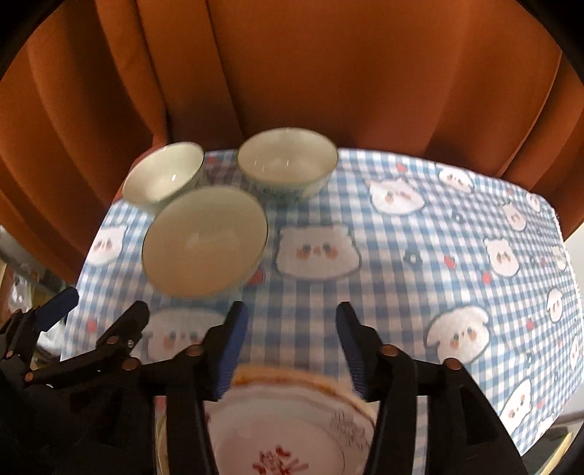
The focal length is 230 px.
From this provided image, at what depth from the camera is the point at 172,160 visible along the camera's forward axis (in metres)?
0.282

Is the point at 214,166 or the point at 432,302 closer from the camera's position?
the point at 432,302

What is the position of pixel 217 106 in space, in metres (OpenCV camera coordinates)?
(-0.113, -0.223, 0.282)

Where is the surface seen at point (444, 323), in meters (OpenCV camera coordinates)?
(0.184, 0.087, 0.213)

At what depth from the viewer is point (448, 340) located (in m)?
0.202

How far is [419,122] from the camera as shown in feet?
0.973

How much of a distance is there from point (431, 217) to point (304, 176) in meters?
0.205

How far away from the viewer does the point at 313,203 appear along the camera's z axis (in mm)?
305

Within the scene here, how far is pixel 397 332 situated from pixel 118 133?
0.575 m

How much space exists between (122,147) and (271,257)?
40.5cm

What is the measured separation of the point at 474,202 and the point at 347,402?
418mm

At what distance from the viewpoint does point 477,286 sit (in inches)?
9.20

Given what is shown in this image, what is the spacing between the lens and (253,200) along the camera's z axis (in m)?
0.210

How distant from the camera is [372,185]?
1.062ft

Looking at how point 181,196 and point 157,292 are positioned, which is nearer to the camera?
point 181,196

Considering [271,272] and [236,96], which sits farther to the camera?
[236,96]

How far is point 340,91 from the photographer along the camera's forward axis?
0.270 metres

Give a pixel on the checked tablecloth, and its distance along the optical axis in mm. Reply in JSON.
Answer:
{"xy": [401, 292], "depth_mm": 237}
